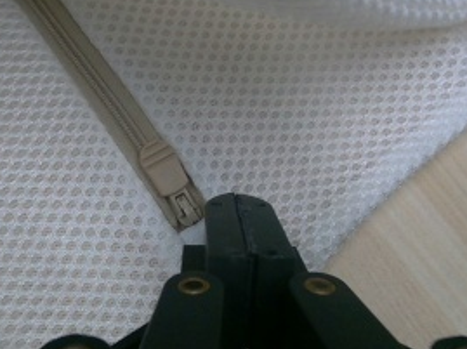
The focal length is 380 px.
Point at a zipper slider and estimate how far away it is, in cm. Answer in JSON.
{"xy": [160, 164], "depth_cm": 10.2}
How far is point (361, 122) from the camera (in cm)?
12.2
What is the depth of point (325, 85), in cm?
12.5
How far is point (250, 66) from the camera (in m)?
0.124
